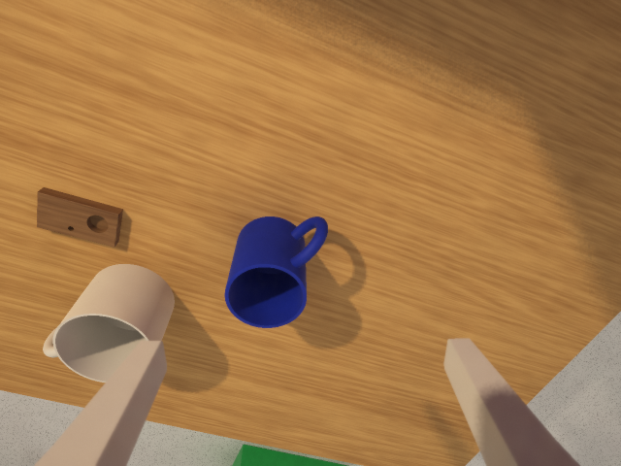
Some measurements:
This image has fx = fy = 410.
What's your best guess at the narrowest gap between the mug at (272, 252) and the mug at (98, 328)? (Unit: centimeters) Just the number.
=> 8.2
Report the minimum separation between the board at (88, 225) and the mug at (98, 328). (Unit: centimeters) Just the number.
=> 2.5
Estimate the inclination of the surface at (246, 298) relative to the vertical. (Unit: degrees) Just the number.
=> 0
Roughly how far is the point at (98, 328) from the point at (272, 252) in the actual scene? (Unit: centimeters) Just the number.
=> 22.2
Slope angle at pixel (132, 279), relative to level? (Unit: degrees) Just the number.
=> 89
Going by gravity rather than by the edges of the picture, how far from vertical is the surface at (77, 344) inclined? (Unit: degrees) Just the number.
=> 0
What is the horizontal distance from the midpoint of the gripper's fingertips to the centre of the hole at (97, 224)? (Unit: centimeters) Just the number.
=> 19.7
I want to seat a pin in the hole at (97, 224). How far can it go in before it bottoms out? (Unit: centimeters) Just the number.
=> 0.7
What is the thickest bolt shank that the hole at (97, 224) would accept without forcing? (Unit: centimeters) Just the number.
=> 1.8
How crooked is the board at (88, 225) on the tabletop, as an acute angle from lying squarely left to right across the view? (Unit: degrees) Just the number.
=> 19
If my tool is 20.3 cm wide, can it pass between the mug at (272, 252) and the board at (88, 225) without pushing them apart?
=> No.
